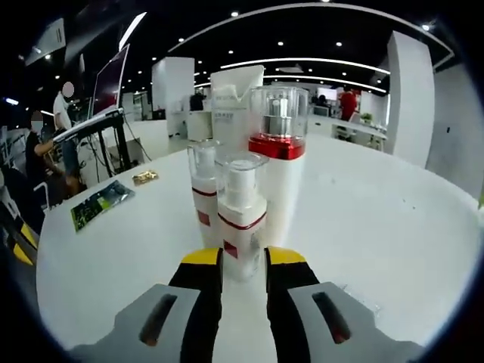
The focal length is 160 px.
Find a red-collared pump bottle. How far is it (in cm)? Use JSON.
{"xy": [243, 204], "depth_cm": 9.8}
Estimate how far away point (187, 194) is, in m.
0.276
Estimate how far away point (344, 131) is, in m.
2.716
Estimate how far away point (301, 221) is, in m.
0.211
